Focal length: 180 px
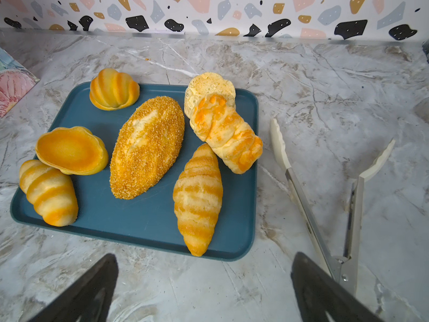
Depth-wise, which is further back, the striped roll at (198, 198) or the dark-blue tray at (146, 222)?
The dark-blue tray.

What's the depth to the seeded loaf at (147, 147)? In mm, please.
About 240 mm.

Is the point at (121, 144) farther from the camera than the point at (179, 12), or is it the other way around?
The point at (179, 12).

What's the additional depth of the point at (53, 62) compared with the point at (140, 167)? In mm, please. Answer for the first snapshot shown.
About 176 mm.

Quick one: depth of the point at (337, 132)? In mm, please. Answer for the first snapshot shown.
About 309 mm.

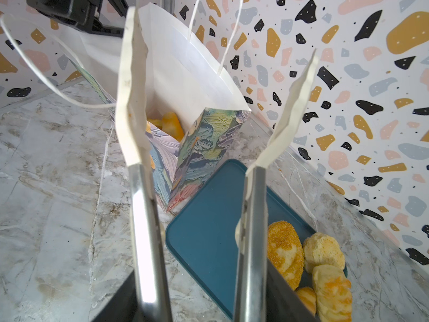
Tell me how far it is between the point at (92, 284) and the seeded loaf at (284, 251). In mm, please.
About 361 mm.

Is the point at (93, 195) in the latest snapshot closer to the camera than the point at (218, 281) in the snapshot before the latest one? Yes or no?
No.

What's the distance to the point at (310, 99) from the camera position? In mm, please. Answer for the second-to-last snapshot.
About 338 mm.

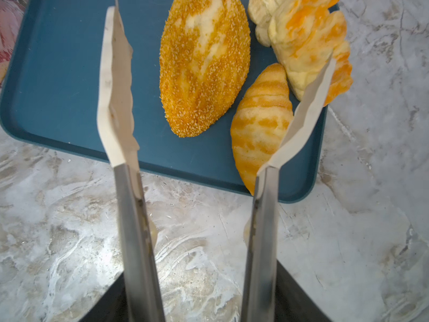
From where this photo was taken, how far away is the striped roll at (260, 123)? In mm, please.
About 185 mm.

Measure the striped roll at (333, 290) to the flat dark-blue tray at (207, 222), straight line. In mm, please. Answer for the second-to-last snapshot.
About 260 mm.

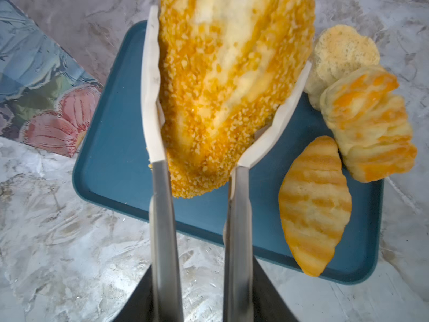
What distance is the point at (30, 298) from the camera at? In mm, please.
About 217 mm.

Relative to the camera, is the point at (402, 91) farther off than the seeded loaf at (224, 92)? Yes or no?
Yes.

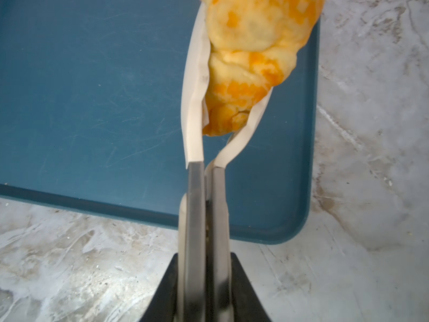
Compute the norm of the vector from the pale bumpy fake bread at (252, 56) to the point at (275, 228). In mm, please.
About 140 mm.

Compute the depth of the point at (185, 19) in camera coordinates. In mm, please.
About 199 mm.

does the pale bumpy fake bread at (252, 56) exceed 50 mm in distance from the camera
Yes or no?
Yes.

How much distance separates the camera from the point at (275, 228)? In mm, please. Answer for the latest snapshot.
About 172 mm.

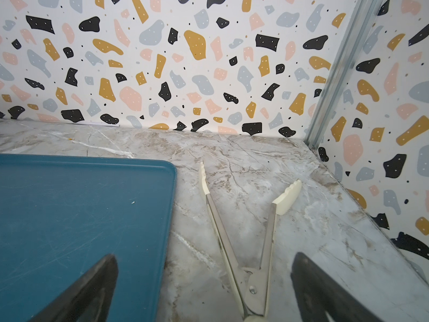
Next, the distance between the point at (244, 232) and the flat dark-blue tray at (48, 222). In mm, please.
About 251 mm.

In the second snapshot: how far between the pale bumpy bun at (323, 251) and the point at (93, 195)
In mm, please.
About 504 mm.

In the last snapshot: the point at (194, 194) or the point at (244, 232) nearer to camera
The point at (244, 232).

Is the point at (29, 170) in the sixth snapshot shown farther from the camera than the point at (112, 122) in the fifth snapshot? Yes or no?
Yes.

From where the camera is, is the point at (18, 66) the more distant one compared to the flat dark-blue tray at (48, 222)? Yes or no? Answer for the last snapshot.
Yes.

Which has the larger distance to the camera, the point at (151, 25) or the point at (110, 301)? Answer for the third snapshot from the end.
The point at (110, 301).

